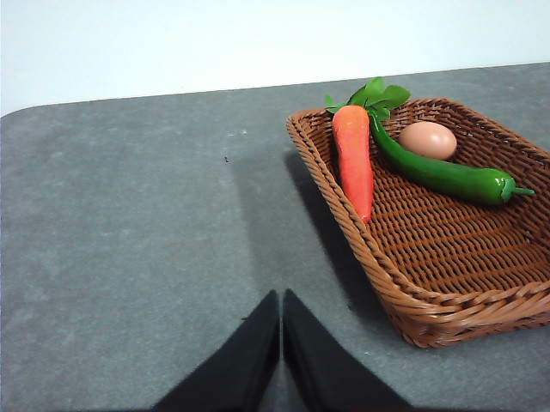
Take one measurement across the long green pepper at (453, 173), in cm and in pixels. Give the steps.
Physical size ≈ 14.7 cm
Opposite edges: (373, 136), (508, 199)
Apparent size = √((508 - 373)² + (199 - 136)²) = 149 px
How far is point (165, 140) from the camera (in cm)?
53.8
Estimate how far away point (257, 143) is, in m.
0.517
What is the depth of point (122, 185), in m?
0.434
